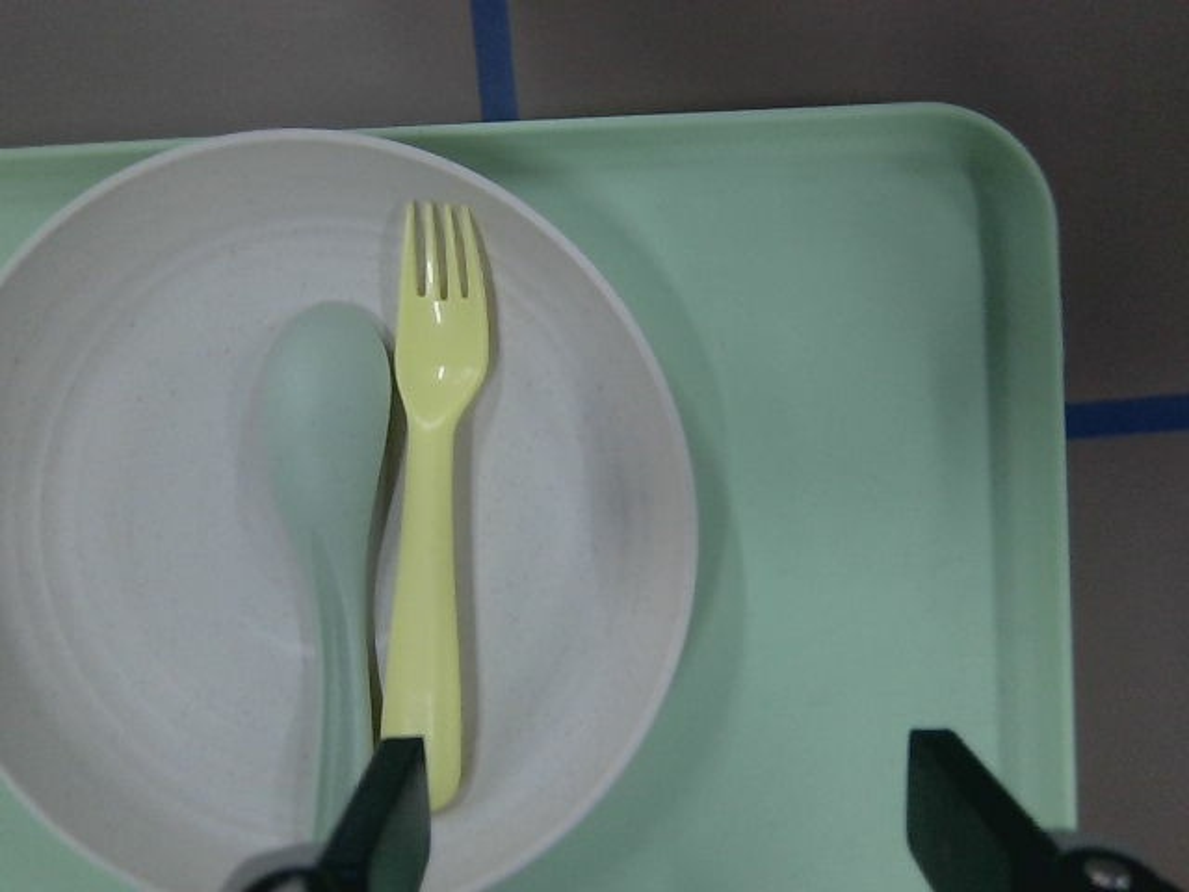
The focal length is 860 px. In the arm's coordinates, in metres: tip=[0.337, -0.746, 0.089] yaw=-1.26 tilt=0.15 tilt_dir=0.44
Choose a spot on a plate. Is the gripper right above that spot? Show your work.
Plate: pixel (158, 668)
Where the gripper would land: (652, 687)
Offset right in the image: about -0.139 m
Offset up in the image: about 0.003 m
Image right, in the arm's axes = (cos(yaw), sin(yaw)) = (cos(-1.26), sin(-1.26)) = (0.306, -0.952)
Image up, in the arm's axes = (-sin(yaw), cos(yaw)) = (0.952, 0.306)
Move = offset right * image right + offset up * image up = -0.139 * (0.306, -0.952) + 0.003 * (0.952, 0.306) = (-0.040, 0.133) m
Target = tip + move = (0.337, -0.746) + (-0.040, 0.133) = (0.297, -0.613) m
Length of the move = sqrt((-0.040)^2 + 0.133^2) = 0.139 m
Lined up (within 0.02 m)? 0.139 >= 0.02, so no
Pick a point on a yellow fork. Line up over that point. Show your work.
Yellow fork: pixel (443, 335)
Where the gripper would land: (652, 687)
Offset right in the image: about -0.053 m
Offset up in the image: about 0.093 m
Image right, in the arm's axes = (cos(yaw), sin(yaw)) = (cos(-1.26), sin(-1.26)) = (0.306, -0.952)
Image up, in the arm's axes = (-sin(yaw), cos(yaw)) = (0.952, 0.306)
Move = offset right * image right + offset up * image up = -0.053 * (0.306, -0.952) + 0.093 * (0.952, 0.306) = (0.072, 0.079) m
Target = tip + move = (0.337, -0.746) + (0.072, 0.079) = (0.409, -0.667) m
Length of the move = sqrt(0.072^2 + 0.079^2) = 0.107 m
Lined up to begin with (within 0.02 m)? 0.107 >= 0.02, so no
